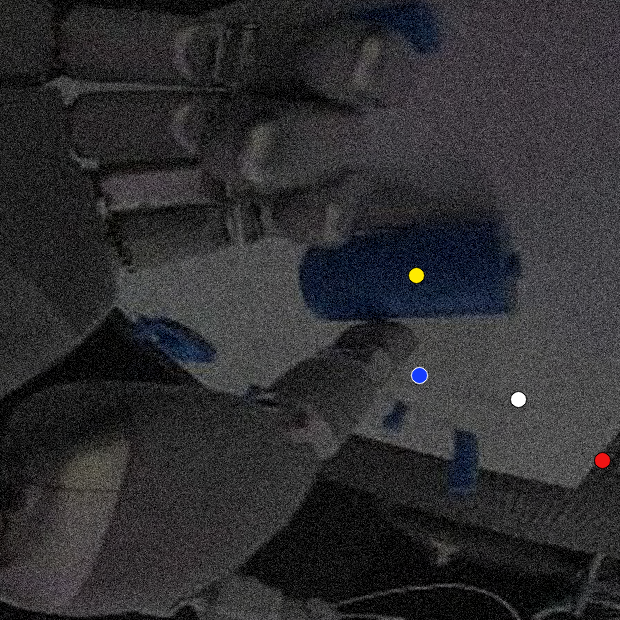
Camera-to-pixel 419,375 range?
Approximately 24 cm.
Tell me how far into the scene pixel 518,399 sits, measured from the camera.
Its depth is about 21 cm.
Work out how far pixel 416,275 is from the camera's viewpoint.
12 cm from the camera.
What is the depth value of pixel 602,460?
Around 25 cm.
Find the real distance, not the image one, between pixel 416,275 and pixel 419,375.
Around 13 cm, point to point.
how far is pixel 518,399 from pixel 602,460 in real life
Close to 11 cm.
